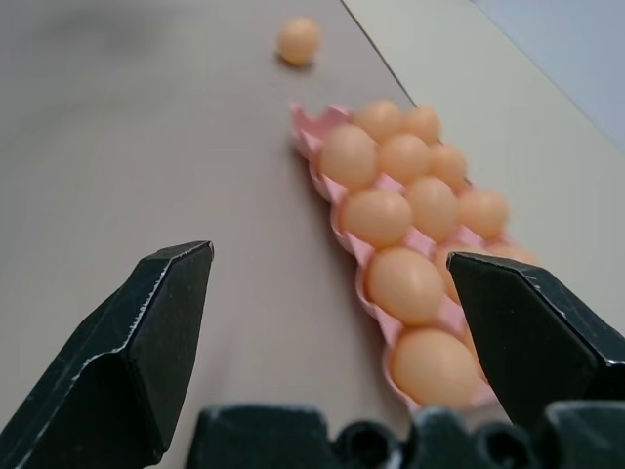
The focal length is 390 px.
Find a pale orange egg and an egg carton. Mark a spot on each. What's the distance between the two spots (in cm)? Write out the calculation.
Pale orange egg: at (433, 200), depth ~ 24.5 cm
Egg carton: at (311, 131), depth ~ 29.4 cm
Offset in the image plane ~ 9.6 cm
Depth offset = 29.4 - 24.5 = 4.9 cm
Total distance = sqrt(offset in the image plane**2 + depth offset**2) = sqrt(9.6**2 + 4.9**2) = 10.8 cm
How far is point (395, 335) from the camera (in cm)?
19.5
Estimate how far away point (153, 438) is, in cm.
6.5
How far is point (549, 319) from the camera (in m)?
0.07
